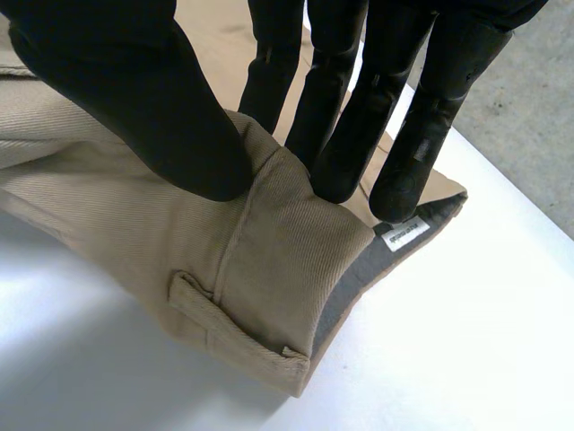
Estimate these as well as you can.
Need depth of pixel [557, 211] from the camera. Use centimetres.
61.3 cm
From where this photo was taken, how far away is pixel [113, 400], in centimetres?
14.1 cm
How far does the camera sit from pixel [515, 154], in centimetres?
62.8 cm
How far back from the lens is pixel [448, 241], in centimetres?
35.6 cm
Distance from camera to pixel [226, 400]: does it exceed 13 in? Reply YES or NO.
NO
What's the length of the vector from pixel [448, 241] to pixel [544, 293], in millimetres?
159 mm
